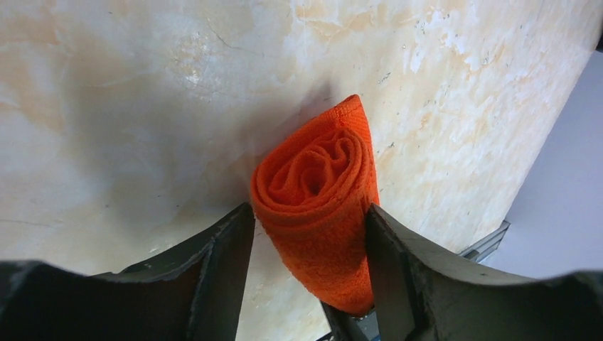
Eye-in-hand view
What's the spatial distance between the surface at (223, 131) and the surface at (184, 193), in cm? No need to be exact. 3 cm
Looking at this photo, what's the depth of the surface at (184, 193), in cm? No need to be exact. 13 cm
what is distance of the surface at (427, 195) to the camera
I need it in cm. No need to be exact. 30 cm
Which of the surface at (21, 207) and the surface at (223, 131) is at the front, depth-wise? the surface at (21, 207)
